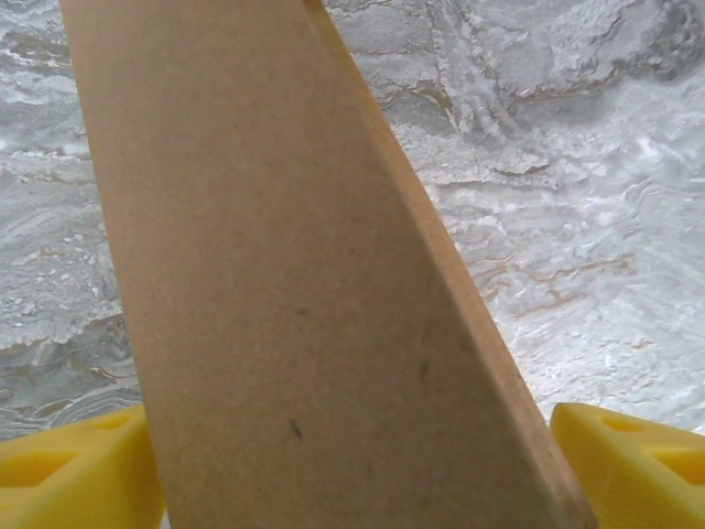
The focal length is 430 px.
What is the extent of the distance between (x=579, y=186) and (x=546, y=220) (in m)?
0.039

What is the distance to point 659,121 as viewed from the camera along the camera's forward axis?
0.311m

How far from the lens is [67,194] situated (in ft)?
0.830

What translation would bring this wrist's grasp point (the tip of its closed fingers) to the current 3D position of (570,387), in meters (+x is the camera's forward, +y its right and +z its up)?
(0.136, 0.112, -0.030)

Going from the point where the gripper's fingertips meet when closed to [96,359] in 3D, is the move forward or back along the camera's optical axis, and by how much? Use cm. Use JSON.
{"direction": "forward", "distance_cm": 12.4}

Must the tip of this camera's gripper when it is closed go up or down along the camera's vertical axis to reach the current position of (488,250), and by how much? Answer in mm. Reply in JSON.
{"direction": "up", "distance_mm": 44}

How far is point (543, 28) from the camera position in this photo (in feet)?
1.123

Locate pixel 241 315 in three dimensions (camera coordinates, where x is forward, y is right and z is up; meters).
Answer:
(0.065, -0.018, -0.008)

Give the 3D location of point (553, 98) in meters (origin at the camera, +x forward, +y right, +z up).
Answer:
(0.312, 0.142, 0.121)

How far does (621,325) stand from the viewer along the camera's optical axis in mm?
245

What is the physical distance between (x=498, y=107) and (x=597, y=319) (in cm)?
15.9

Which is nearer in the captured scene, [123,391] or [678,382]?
[123,391]

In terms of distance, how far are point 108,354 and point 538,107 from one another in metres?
0.314

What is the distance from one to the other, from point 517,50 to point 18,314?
1.218ft

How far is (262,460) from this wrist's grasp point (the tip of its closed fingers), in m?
0.034

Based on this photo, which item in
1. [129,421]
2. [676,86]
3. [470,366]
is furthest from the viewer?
[676,86]

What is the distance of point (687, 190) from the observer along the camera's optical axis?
0.944 ft

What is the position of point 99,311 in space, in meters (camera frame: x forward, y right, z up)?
(0.227, -0.137, -0.024)

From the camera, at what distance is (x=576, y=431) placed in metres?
0.082

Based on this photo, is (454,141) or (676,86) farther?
(676,86)

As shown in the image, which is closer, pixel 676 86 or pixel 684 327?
pixel 684 327

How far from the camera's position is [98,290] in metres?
0.231

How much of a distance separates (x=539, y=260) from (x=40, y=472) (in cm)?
25.0

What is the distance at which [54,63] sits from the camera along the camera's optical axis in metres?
0.291

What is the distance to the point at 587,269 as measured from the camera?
25.8 centimetres

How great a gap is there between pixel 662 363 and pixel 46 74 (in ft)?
1.389

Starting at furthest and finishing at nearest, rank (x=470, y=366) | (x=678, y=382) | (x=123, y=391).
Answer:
1. (x=678, y=382)
2. (x=123, y=391)
3. (x=470, y=366)
